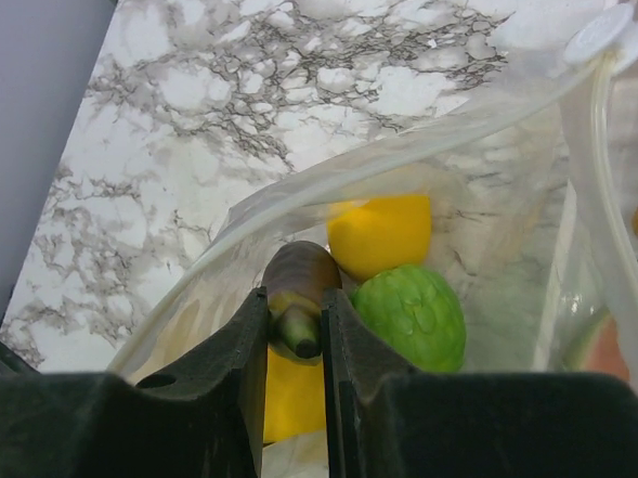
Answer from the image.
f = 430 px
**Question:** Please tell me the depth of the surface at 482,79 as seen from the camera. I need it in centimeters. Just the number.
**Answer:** 29.9

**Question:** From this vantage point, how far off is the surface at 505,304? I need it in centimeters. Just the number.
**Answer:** 26.0

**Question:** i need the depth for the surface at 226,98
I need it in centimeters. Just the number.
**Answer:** 42.4

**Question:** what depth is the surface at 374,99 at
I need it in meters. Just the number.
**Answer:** 0.339

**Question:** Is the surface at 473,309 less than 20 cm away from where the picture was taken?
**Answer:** no

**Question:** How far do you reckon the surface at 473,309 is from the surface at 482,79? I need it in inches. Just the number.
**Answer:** 6.3

